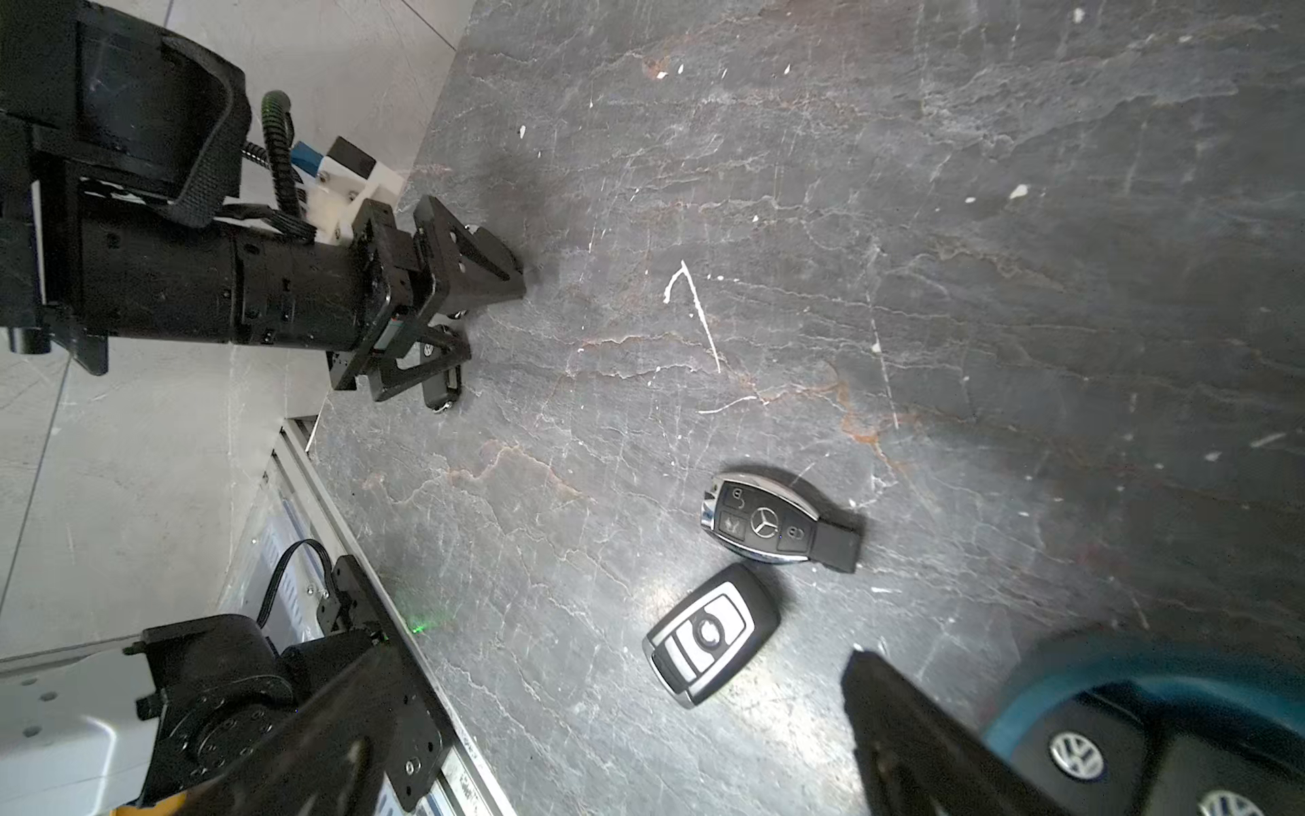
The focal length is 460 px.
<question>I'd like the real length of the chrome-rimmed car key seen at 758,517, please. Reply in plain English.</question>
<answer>Somewhere around 72 mm.</answer>
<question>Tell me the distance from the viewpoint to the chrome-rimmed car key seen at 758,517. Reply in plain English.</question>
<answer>I'd say 217 mm.</answer>
